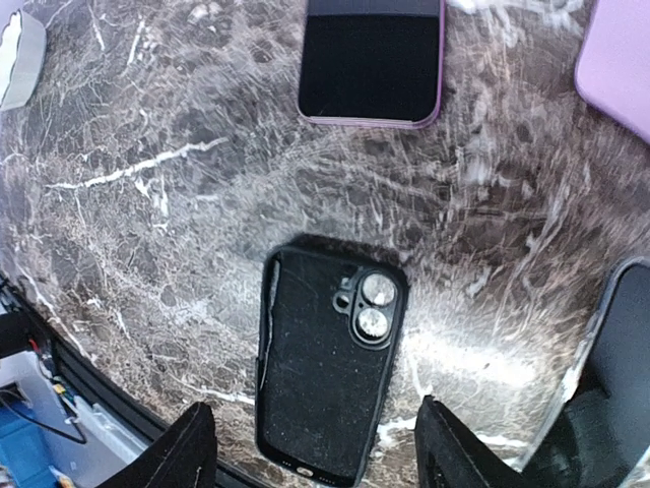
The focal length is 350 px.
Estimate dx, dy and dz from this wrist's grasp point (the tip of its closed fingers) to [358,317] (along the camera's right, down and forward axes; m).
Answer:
(0.021, -0.015, 0.081)

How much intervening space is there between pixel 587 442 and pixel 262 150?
236mm

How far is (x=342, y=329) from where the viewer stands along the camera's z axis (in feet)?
0.573

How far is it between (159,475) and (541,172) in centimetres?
17.0

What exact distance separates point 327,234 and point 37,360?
1.708 ft

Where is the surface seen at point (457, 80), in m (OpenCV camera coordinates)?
(0.064, -0.074, 0.137)

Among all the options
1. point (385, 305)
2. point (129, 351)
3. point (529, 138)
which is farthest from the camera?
point (129, 351)

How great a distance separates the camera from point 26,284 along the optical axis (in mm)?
381

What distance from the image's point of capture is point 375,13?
0.141 meters

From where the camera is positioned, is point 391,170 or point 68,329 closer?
point 391,170

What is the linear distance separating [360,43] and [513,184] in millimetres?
97

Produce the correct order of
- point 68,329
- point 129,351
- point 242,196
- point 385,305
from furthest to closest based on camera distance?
1. point 68,329
2. point 129,351
3. point 242,196
4. point 385,305

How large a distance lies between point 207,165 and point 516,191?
170 millimetres

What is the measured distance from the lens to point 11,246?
39.9 centimetres

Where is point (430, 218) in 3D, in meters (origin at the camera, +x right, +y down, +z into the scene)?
(0.052, -0.012, 0.153)

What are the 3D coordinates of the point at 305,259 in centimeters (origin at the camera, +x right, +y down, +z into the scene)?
(-0.5, 0.8, 17.9)

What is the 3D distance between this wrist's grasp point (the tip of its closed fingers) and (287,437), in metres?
0.132

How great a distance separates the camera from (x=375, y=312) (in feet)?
0.560

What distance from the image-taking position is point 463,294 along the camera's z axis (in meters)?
0.150

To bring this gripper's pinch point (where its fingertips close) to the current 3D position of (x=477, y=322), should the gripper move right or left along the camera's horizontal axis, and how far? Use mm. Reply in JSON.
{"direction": "right", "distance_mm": 76}

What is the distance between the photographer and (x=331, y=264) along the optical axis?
17.4 centimetres

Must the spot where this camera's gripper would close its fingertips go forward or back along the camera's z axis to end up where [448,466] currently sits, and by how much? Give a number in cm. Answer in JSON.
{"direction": "back", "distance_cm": 2.2}

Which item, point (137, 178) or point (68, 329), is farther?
point (68, 329)

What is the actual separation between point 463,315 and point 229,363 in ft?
0.492

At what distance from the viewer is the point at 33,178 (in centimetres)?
33.0

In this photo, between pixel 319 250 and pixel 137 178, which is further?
pixel 137 178

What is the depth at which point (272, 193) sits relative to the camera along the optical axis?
0.186 meters
